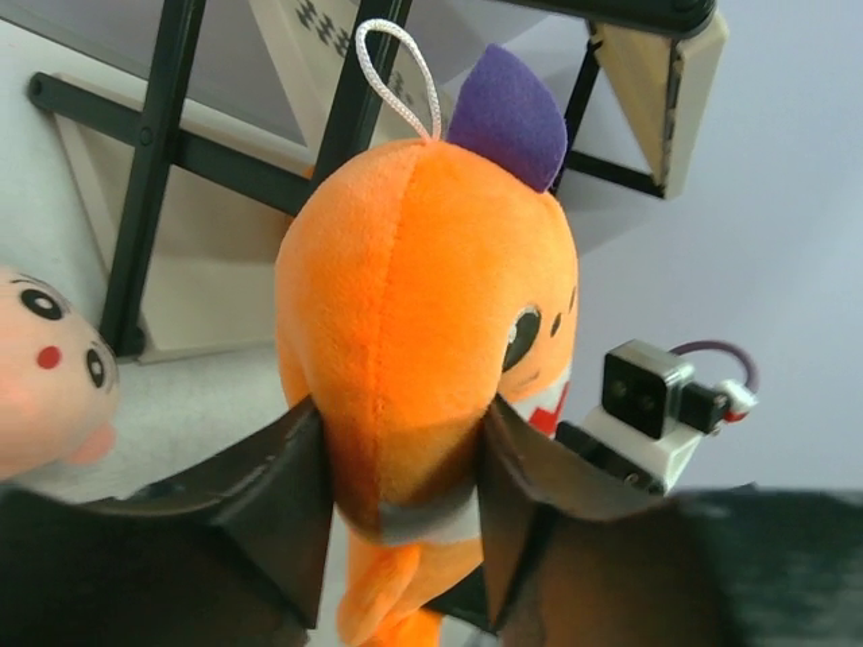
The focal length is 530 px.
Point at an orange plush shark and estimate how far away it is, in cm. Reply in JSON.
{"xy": [426, 268], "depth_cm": 10.8}
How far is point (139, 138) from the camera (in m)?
0.351
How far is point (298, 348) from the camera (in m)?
0.117
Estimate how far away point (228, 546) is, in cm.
6.3
